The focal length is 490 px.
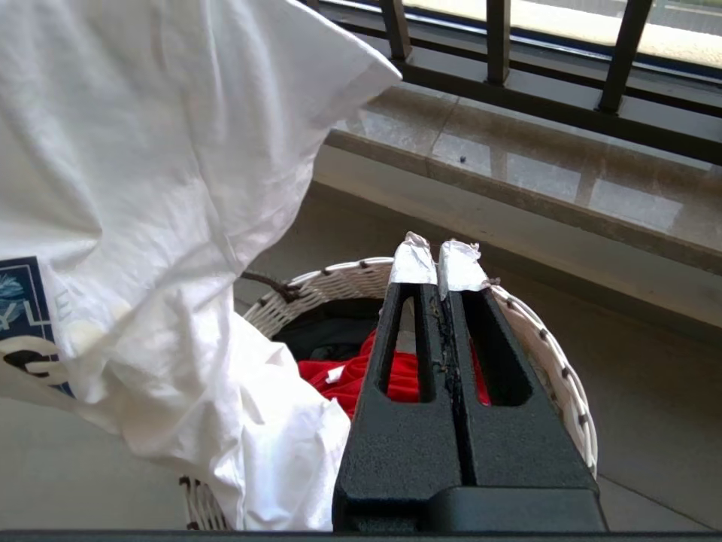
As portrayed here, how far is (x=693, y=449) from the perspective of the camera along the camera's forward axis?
0.661 m

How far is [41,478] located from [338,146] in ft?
2.586

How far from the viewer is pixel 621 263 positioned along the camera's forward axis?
2.026ft

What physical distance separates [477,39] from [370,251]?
428 mm

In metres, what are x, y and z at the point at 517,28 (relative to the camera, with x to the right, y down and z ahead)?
(0.189, -0.292, 0.575)

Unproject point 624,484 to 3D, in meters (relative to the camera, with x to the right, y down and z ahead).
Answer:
(0.374, 0.302, 0.662)

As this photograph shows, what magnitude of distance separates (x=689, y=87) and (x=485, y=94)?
8.50 inches

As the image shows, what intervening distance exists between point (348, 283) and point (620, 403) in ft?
1.554

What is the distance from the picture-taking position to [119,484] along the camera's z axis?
0.857 m

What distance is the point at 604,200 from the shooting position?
1.729 feet

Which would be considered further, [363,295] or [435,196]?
[435,196]

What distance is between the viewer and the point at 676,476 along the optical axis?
0.652 meters

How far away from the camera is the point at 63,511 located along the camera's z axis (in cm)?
86.3

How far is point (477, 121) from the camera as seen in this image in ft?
1.996

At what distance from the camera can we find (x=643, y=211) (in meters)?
0.510

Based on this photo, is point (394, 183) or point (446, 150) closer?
point (446, 150)

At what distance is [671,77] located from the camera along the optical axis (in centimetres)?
50.6

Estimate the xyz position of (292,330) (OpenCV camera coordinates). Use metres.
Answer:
(-0.076, 0.067, 0.553)

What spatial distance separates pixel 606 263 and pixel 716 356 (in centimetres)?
25.5

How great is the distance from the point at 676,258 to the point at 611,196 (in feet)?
0.327
